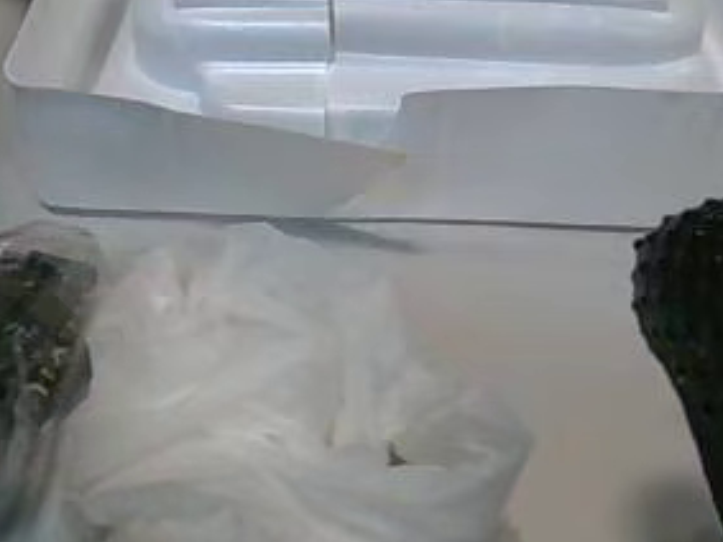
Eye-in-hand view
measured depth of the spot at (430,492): 11.8 cm
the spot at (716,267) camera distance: 9.4 cm
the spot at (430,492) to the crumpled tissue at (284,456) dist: 1.6 cm
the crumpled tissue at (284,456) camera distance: 11.7 cm
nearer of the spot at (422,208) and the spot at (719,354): the spot at (719,354)
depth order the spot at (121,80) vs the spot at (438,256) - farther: the spot at (121,80)
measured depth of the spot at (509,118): 16.8 cm
